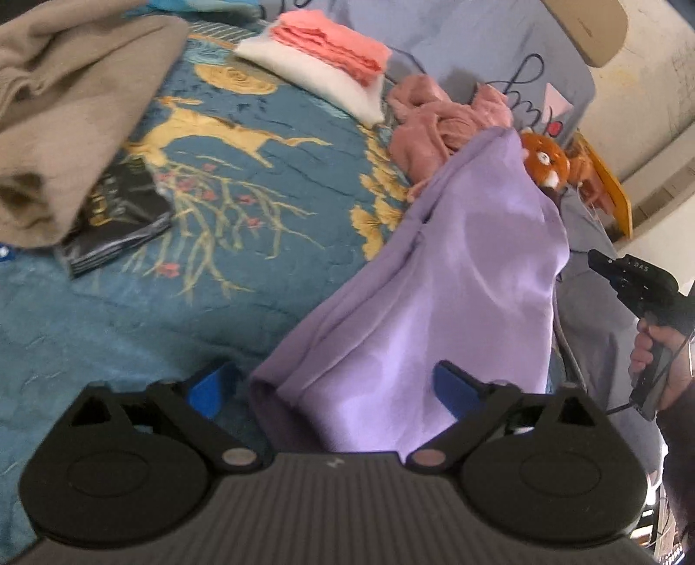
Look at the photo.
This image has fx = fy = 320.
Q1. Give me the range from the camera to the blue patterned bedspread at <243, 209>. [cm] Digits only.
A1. 20.3

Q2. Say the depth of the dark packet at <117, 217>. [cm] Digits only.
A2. 13.5

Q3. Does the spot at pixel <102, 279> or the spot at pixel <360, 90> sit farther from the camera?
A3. spot at pixel <360, 90>

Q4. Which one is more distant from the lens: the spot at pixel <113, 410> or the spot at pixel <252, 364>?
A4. spot at pixel <252, 364>

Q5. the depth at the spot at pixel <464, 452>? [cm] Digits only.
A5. 6.1

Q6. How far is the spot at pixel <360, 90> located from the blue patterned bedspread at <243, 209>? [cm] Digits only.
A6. 27.1

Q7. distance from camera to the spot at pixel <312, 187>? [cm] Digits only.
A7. 25.2

